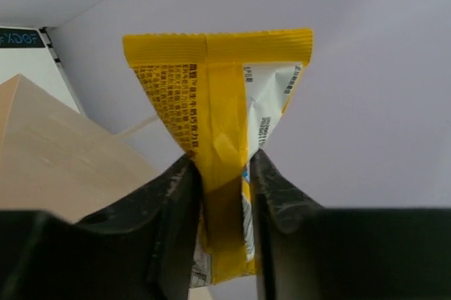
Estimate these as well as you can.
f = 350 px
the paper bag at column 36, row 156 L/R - Left
